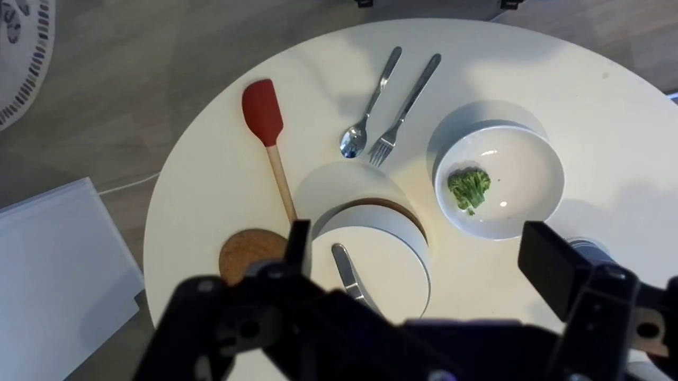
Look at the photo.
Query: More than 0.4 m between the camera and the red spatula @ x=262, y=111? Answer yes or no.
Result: yes
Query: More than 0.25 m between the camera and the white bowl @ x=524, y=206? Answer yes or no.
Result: yes
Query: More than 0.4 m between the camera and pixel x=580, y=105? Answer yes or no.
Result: yes
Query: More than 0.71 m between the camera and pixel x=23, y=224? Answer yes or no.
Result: yes
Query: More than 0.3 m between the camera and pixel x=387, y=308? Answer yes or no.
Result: yes
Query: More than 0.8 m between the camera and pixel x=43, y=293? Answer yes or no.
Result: yes
